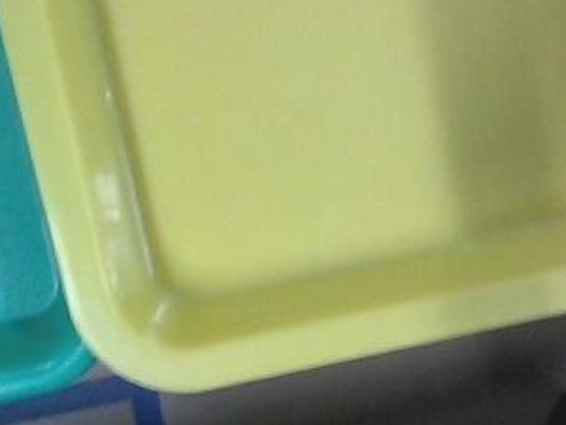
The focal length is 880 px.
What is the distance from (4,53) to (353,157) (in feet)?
0.390

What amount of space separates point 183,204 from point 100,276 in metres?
0.042

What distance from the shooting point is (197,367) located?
274 millimetres

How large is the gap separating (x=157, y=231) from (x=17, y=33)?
0.256 feet

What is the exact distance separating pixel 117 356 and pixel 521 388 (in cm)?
14.7

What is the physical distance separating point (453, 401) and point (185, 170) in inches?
4.98

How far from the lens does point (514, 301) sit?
28.1cm

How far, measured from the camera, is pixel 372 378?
311 millimetres

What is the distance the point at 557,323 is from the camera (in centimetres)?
31.5

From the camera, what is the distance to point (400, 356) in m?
0.311

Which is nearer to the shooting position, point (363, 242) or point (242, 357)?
point (242, 357)

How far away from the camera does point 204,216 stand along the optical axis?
0.976 feet

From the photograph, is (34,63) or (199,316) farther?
(199,316)

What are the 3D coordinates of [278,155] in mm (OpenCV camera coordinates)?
(-2, -19, 297)

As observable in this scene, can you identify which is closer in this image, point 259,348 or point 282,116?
point 259,348

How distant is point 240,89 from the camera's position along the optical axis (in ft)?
0.962

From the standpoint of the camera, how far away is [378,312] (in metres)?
0.278

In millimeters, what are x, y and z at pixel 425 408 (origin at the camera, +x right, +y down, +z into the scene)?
(52, 71, 314)

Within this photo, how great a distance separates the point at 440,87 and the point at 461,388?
0.350ft

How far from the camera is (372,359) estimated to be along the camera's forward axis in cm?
31.1

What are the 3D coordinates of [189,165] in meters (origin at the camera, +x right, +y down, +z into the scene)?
(-0.031, -0.016, 0.295)
